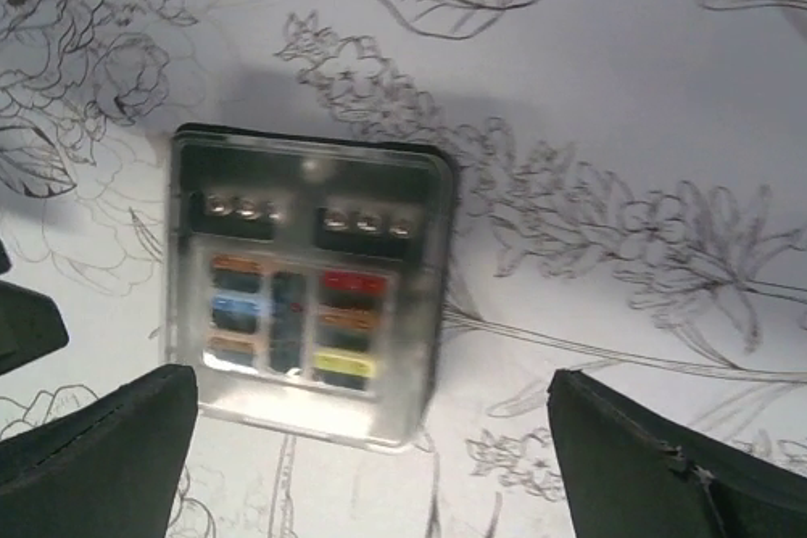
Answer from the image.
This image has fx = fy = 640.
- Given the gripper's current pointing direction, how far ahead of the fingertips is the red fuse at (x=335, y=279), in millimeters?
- 43mm
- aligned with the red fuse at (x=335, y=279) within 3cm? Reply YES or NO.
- YES
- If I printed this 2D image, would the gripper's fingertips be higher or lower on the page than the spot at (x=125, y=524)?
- higher
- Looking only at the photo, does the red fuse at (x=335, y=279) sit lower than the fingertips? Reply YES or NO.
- NO
